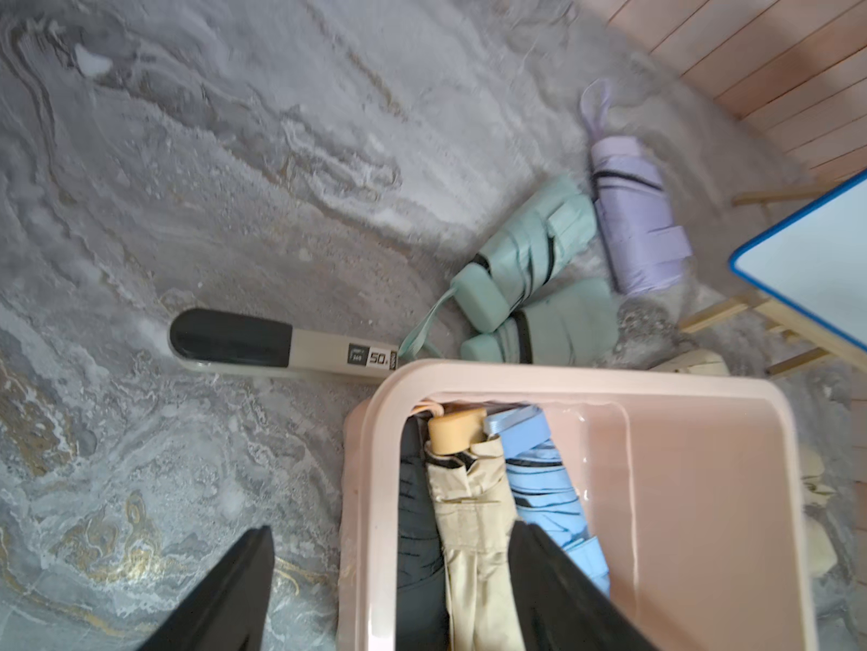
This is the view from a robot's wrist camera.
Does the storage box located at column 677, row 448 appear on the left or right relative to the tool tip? I'm going with right.
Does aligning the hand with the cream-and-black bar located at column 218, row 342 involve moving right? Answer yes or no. no
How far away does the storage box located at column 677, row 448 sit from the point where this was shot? Estimated at 0.292m.
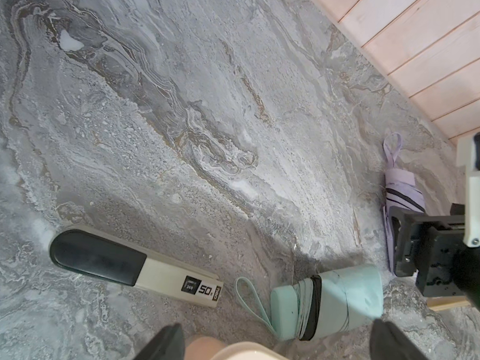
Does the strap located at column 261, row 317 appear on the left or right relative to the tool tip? I'm going with left.
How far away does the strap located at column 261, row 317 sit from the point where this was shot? Estimated at 0.315m.
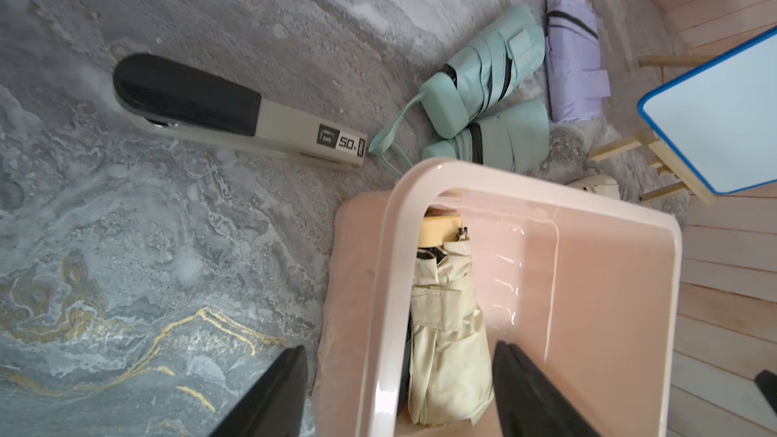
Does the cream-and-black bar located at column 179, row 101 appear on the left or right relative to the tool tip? I'm going with left.
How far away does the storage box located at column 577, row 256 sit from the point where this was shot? Estimated at 0.306m.
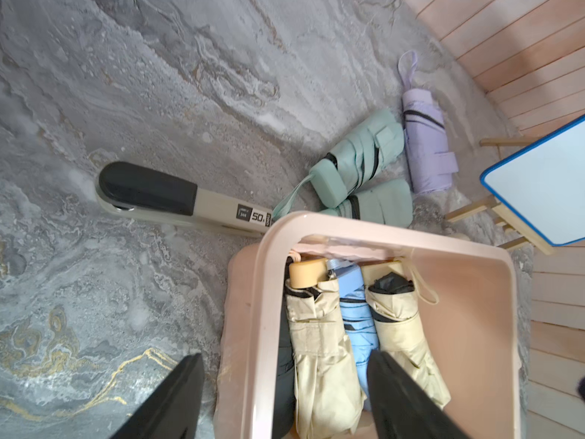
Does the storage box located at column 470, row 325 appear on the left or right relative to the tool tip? I'm going with right.
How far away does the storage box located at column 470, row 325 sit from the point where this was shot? Estimated at 0.282m.
